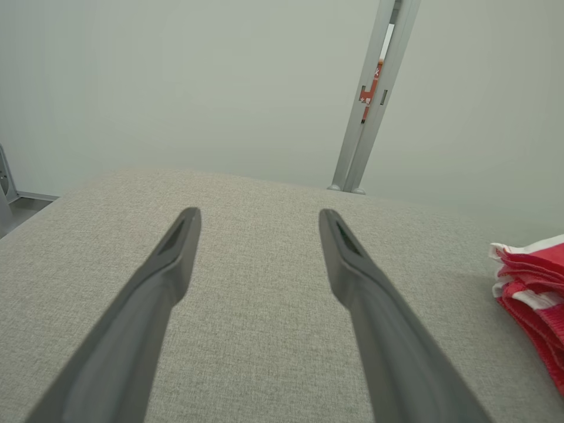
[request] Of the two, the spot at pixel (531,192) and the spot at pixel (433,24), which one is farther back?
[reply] That would be the spot at pixel (531,192).
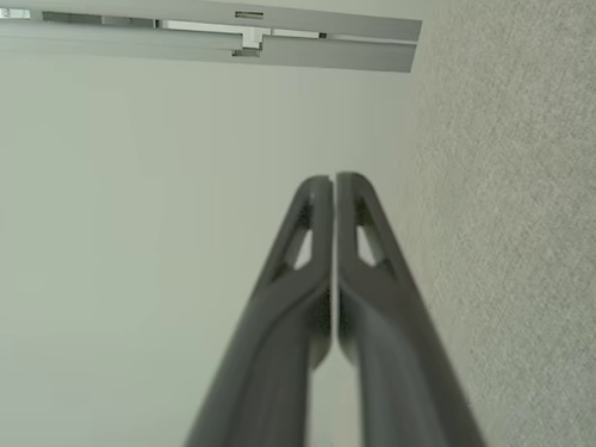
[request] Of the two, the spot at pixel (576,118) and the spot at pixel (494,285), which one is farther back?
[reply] That would be the spot at pixel (494,285).
